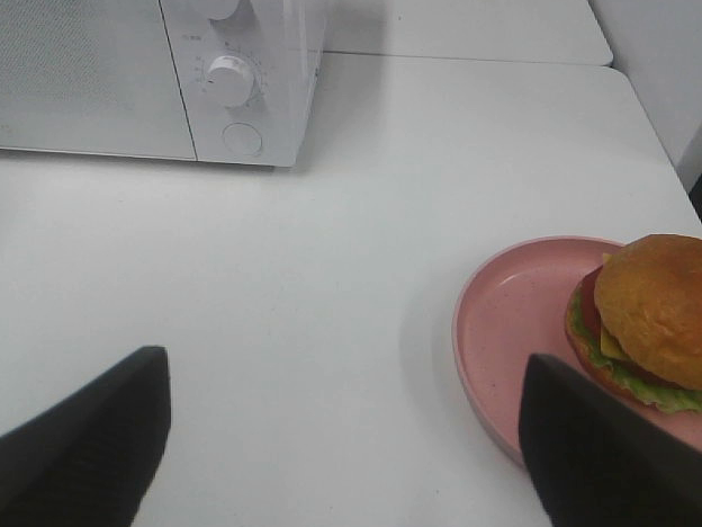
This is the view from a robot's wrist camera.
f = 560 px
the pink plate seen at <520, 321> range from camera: 42.1 cm
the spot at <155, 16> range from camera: 41.0 cm
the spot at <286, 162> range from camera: 51.9 cm
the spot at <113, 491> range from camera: 9.4 cm
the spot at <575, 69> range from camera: 65.0 cm
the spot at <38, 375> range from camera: 40.6 cm
